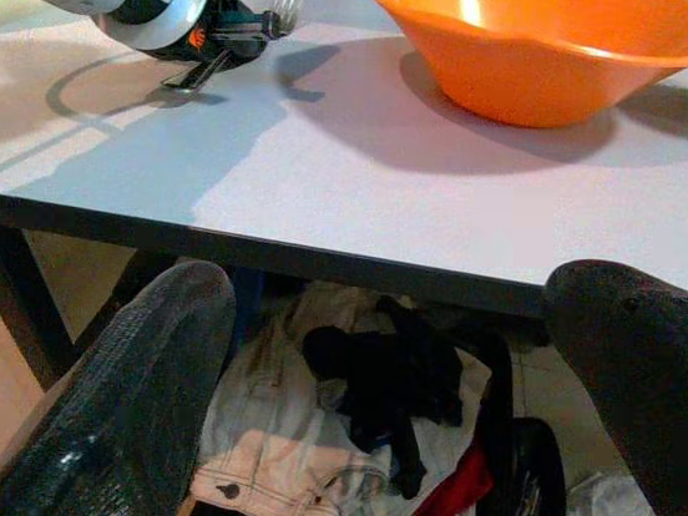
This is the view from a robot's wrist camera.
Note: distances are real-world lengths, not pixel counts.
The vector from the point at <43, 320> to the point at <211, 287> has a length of 33.1 centimeters.
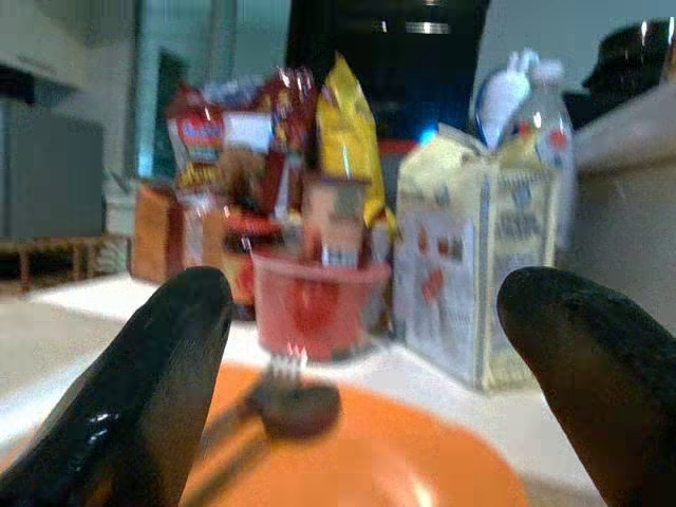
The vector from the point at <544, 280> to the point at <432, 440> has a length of 18.2 centimeters.
